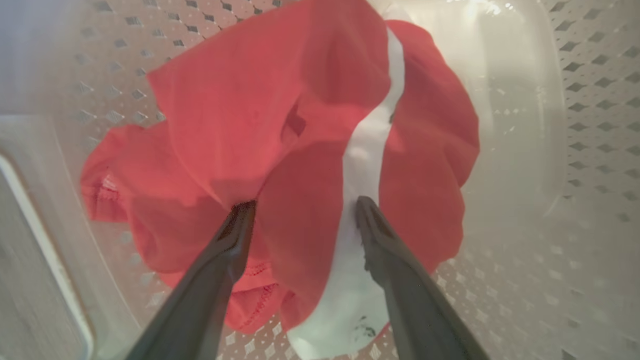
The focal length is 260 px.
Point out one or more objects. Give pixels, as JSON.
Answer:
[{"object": "white strip", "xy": [371, 139]}]

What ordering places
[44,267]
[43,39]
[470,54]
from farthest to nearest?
1. [470,54]
2. [44,267]
3. [43,39]

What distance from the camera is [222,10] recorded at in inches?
4.55

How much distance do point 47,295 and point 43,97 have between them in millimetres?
91

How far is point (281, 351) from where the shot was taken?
16.9cm

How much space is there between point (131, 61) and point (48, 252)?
100 mm

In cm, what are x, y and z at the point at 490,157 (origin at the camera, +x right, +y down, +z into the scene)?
(13.1, -1.7, 19.9)

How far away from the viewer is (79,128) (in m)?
0.121

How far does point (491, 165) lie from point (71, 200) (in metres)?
0.270

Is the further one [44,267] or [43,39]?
[44,267]

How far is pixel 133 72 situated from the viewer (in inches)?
4.91

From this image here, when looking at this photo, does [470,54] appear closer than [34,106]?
No

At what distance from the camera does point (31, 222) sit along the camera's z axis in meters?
0.112

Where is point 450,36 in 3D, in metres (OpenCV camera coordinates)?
(0.092, -0.101, 0.179)

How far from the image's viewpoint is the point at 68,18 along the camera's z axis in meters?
0.090

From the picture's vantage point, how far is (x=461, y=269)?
195mm

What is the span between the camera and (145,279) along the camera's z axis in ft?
0.509
